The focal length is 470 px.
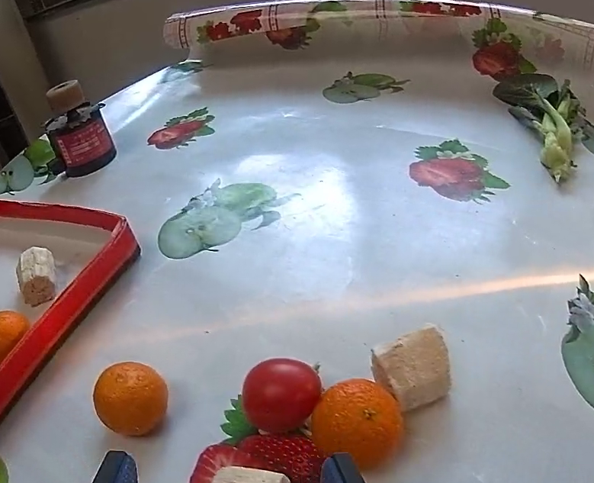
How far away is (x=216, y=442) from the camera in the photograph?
0.631 ft

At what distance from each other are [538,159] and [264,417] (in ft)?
1.01

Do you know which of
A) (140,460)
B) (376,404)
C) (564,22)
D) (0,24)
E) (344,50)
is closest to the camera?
(376,404)

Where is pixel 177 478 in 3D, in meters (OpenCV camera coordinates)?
(-0.051, 0.101, 0.179)

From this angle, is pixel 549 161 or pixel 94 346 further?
pixel 549 161

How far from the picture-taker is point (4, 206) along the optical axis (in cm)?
35.3

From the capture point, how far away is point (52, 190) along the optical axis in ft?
1.37

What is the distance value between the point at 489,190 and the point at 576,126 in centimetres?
16.4

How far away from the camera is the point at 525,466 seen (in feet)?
0.55

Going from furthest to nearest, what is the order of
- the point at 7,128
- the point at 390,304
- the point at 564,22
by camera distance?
the point at 7,128 > the point at 564,22 > the point at 390,304

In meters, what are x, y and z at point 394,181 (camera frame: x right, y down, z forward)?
(0.071, -0.045, 0.337)

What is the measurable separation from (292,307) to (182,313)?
63 millimetres

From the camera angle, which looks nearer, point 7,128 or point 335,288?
point 335,288

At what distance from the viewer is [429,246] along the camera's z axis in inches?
10.98

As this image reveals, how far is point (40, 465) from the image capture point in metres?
0.19

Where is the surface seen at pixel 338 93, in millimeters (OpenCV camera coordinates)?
(48, -160, 487)

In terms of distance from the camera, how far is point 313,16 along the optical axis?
0.50m

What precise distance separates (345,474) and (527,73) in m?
0.48

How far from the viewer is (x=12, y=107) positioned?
1.68 metres

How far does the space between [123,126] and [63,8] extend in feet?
5.49

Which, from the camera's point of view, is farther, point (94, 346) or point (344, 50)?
point (344, 50)

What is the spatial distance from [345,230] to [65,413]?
0.652 feet

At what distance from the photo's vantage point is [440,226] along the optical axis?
293 millimetres
